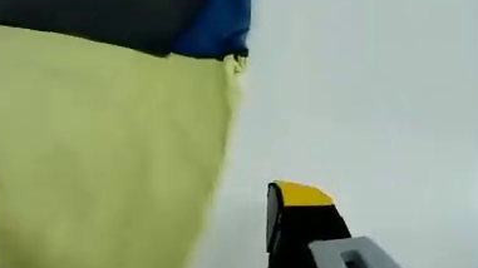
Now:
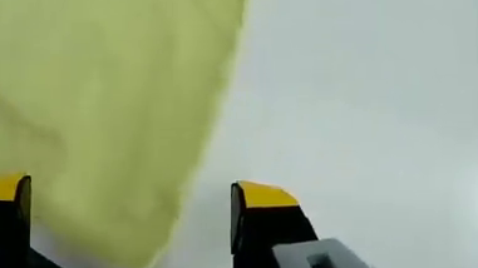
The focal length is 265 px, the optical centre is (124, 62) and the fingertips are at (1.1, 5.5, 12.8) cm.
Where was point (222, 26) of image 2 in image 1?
[203, 163]
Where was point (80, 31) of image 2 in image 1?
[51, 159]
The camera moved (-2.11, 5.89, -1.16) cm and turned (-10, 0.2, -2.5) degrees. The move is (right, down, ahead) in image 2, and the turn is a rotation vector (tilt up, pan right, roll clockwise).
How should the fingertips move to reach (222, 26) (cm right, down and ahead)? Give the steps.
In image 1: (203, 163)
Lens distortion: too large to triangulate
Depth by eye ≈ 17.3 cm
Right of the camera ≈ 6.7 cm
Down from the camera ≈ -2.4 cm
From the fingertips = (right, down, depth) − fingertips = (6.7, -2.4, 17.3) − (1.1, 5.5, 12.8) = (5.6, -7.9, 4.5) cm
Is that point where the fingertips would close? no
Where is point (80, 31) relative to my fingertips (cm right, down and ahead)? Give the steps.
In image 1: (51, 159)
Lens distortion: too large to triangulate
Depth by eye ≈ 19.7 cm
Right of the camera = (x − centre x) × depth / focal length = (80 − 124) × 19.7 / 265 = -3.3 cm
Down from the camera = (y − centre y) × depth / focal length = (31 − 62) × 19.7 / 265 = -2.3 cm
From the fingertips = (right, down, depth) − fingertips = (-3.3, -2.3, 19.7) − (1.1, 5.5, 12.8) = (-4.4, -7.8, 6.9) cm
Is that point where the fingertips would close? no
